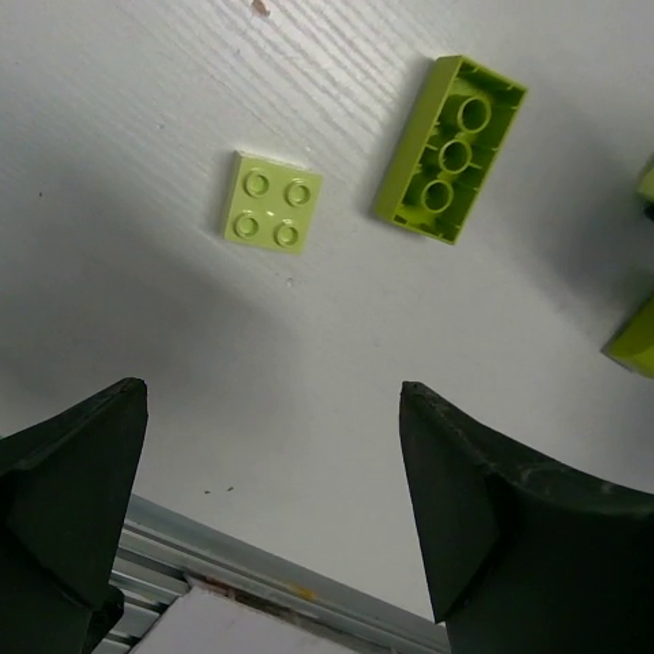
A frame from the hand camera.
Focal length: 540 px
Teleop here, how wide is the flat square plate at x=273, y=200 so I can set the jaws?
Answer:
The flat square plate at x=273, y=200: about 3.4 cm.
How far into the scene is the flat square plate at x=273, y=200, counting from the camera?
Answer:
I'd estimate 19.9 cm.
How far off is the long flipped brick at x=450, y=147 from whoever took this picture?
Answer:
About 21.2 cm from the camera.
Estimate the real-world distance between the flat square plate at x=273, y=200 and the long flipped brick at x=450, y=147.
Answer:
Estimated: 7.5 cm.
